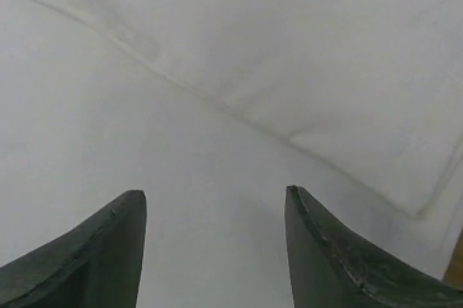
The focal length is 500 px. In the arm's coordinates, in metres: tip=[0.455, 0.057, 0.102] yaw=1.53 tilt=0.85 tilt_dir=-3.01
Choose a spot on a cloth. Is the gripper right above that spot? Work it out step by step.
Cloth: pixel (361, 22)
Where the gripper would land: (249, 173)
Offset right in the image ≈ 0.047 m
Offset up in the image ≈ 0.062 m
Image right, in the arm's axes = (cos(yaw), sin(yaw)) = (cos(1.53), sin(1.53)) = (0.041, 0.999)
Image up, in the arm's axes = (-sin(yaw), cos(yaw)) = (-0.999, 0.041)
Move = offset right * image right + offset up * image up = 0.047 * (0.041, 0.999) + 0.062 * (-0.999, 0.041) = (-0.060, 0.049) m
New position = tip + move = (0.455, 0.057) + (-0.060, 0.049) = (0.395, 0.106) m
Distance to move = sqrt((-0.060)^2 + 0.049^2) = 0.077 m
Lined up (within 0.02 m)? 0.077 >= 0.02, so no
